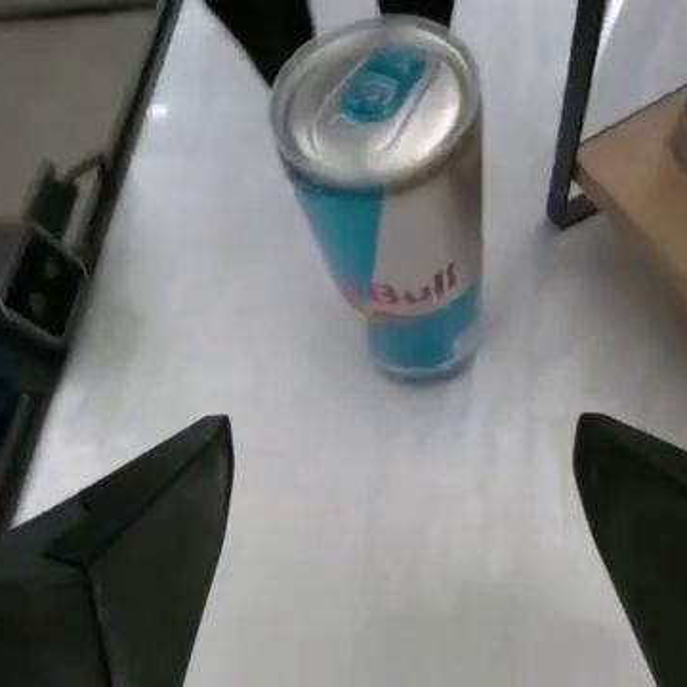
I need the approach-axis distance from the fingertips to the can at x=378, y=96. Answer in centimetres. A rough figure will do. approximately 7 centimetres
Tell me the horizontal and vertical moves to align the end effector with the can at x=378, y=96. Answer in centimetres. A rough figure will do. left 0 centimetres, then up 6 centimetres
